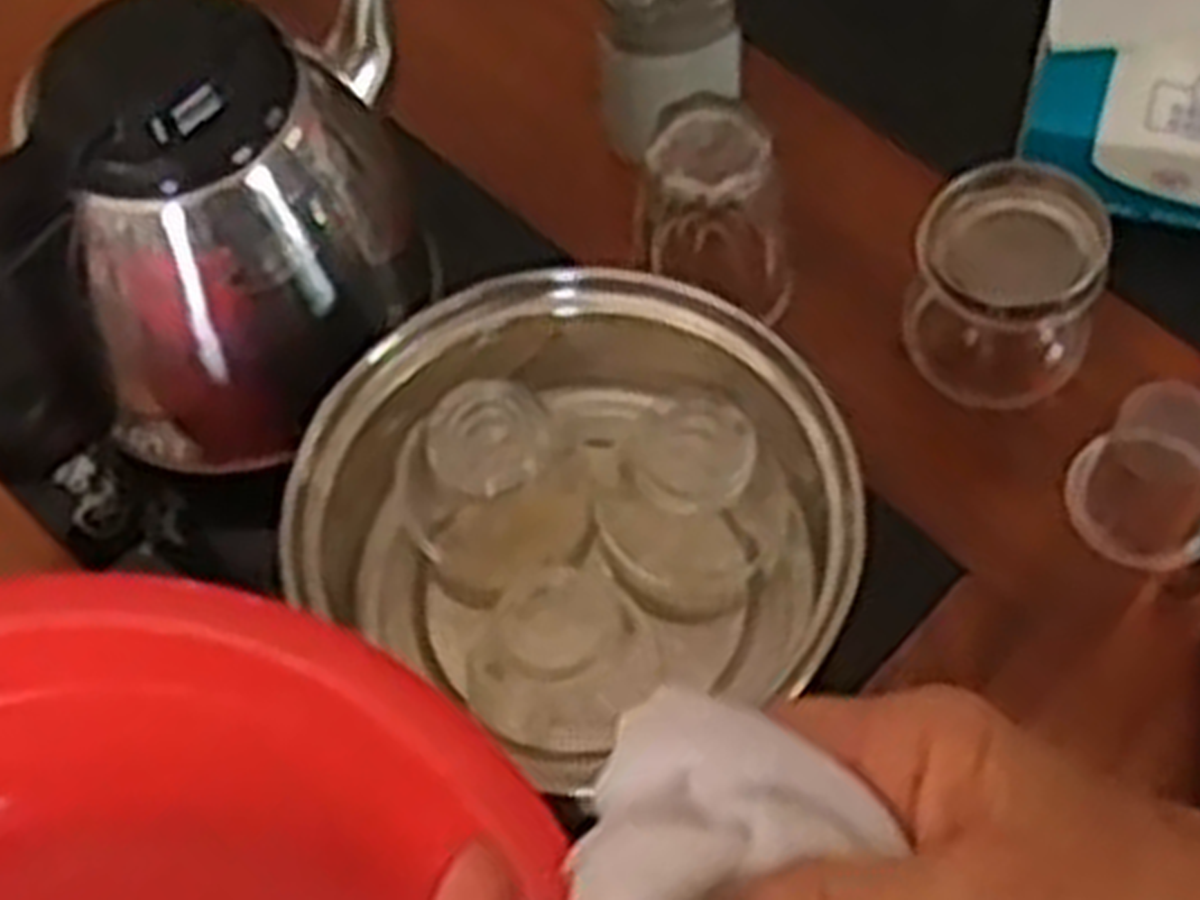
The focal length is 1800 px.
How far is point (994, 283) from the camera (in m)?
0.588
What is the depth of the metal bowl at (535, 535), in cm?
53.7
